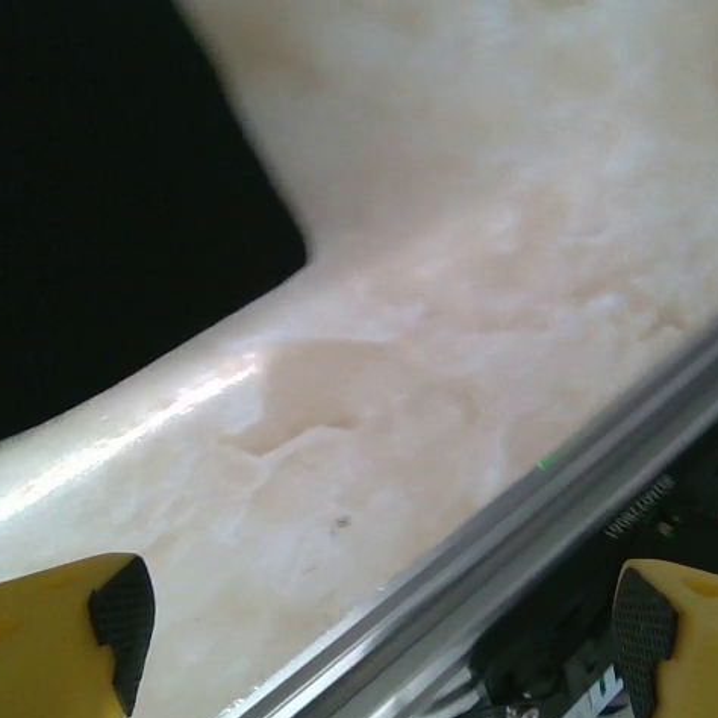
From the wrist camera's view, if the gripper slides right, is it moving away from or toward the metal rail at (615, 456)?
Answer:
toward
If the gripper is at the image centre, which way, left or right, must it move in the image to reach the black cloth at (56, 212)?
Answer:
left
